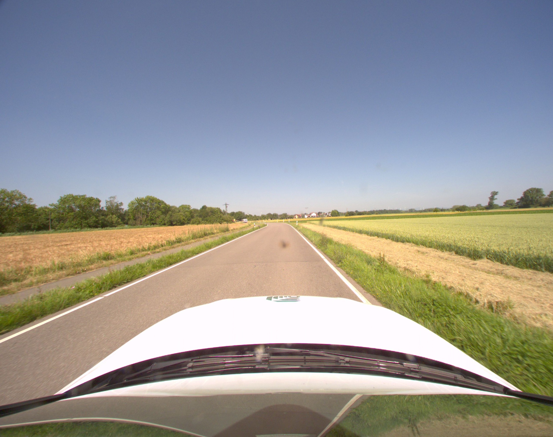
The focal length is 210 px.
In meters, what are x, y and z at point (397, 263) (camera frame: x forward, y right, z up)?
(7.09, 4.02, -1.57)

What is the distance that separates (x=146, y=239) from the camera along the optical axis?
17923mm

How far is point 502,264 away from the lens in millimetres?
7698

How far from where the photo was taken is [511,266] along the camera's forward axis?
7.19m

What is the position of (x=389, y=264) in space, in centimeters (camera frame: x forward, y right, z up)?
(731, 386, -163)

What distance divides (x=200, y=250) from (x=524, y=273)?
12899 mm

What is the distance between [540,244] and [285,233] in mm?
16151

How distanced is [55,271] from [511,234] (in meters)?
24.1

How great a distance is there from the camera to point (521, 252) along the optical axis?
7.30m

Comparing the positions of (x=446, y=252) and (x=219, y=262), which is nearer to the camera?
(x=219, y=262)

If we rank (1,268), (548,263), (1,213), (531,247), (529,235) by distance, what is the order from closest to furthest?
(548,263), (1,268), (531,247), (529,235), (1,213)

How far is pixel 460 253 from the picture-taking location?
31.7 feet

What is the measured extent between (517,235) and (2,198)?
107530 millimetres

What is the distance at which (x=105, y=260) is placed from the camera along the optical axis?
10575mm

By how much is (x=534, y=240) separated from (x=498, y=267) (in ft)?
19.0

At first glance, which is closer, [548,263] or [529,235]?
[548,263]

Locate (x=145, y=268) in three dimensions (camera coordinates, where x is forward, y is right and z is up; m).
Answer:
(7.00, -4.57, -1.71)

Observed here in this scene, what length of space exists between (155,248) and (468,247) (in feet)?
60.0

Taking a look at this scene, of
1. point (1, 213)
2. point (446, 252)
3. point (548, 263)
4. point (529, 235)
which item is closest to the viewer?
point (548, 263)

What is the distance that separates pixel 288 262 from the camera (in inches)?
279

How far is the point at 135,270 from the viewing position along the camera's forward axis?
6.51 m

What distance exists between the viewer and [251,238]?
1754 centimetres

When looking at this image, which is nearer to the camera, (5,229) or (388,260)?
(388,260)
